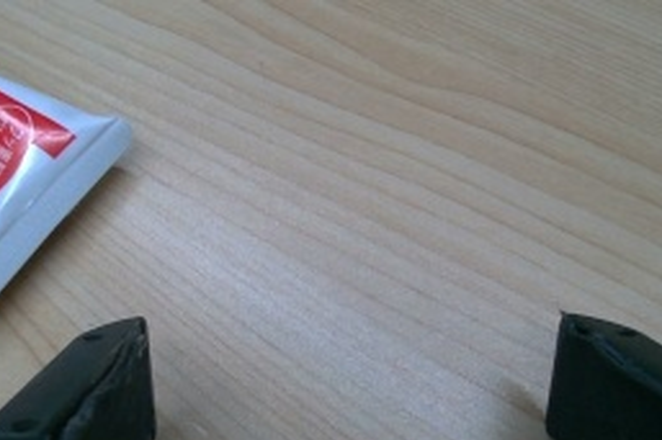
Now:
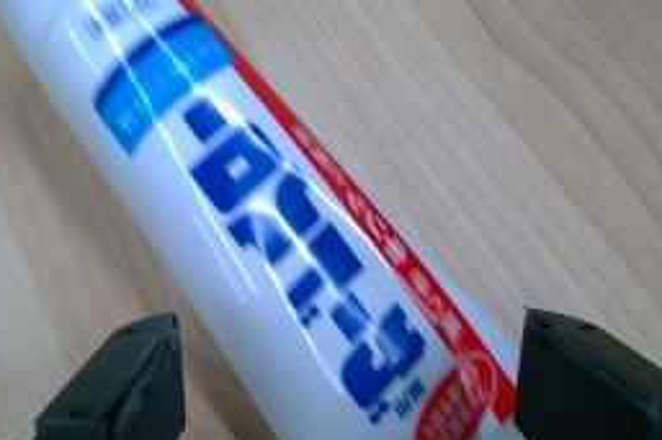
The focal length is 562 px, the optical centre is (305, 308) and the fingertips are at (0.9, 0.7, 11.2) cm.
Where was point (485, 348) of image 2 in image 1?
[15, 101]
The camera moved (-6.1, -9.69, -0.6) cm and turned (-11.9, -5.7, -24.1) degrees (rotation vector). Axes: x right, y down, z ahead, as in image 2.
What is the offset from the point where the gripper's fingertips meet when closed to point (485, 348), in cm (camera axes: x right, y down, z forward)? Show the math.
In image 1: (15, 101)
Lens distortion: small
With the camera's turn undone = (15, 101) rotated by (11.9, 5.7, 24.1) degrees = (192, -133)
Disparity in y = -133 − 348 = -481 px
Pixels from centre = -133 − 308 = -441 px
Depth = (focal length × move down − pixels from centre × move ahead) / disparity = (562 × (-9.69) − (-441) × (-0.6)) / (-481) = (-5445.78 − 264.6) / (-481) = -5710.38 / (-481) = 11.9 cm
Right of the camera = (x − centre x) × depth / focal length = (485 − 305) × 11.9 / 562 = 3.8 cm
Down from the camera = (y − centre y) × depth / focal length = (348 − 308) × 11.9 / 562 = 0.8 cm
Offset = (right, down, depth) − fingertips = (3.8, 0.8, 11.9) − (0.9, 0.7, 11.2) = (2.9, 0.1, 0.7) cm
Is that point where the fingertips would close? maybe
